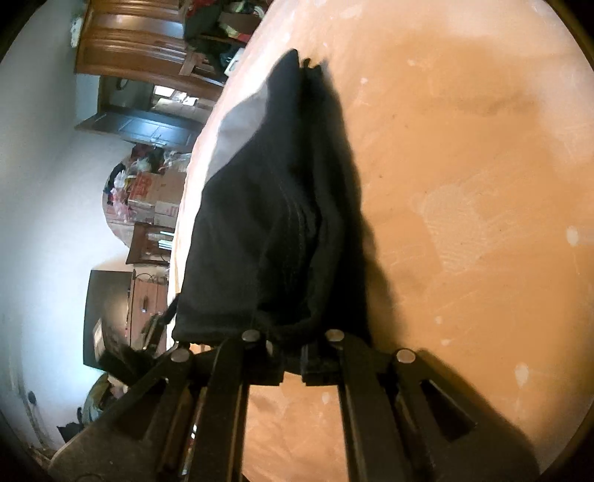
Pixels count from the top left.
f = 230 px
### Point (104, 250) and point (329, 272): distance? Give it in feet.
7.4

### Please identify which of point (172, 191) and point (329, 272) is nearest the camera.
point (329, 272)

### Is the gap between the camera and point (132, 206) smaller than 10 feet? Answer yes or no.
Yes

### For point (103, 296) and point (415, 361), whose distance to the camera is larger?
point (103, 296)

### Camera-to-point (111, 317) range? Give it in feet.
4.2

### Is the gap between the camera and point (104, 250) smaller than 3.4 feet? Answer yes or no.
No

